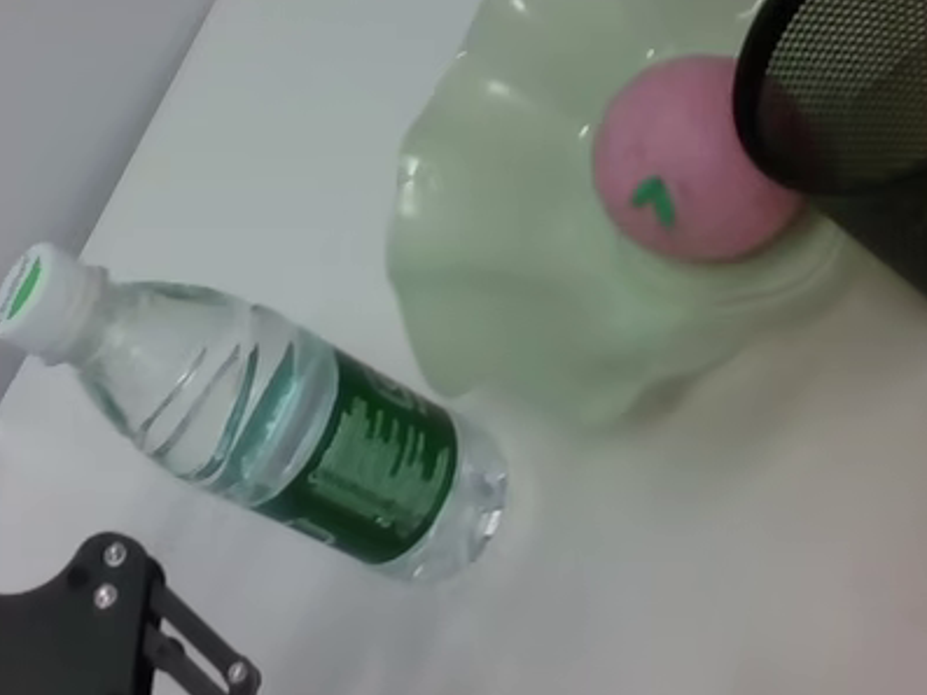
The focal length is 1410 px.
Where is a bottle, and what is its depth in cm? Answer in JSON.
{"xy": [227, 392], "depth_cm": 42.0}
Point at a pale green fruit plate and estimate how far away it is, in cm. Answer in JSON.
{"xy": [533, 302], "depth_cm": 48.5}
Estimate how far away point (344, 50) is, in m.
0.743
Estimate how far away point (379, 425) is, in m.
0.442
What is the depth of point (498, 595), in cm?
46.0
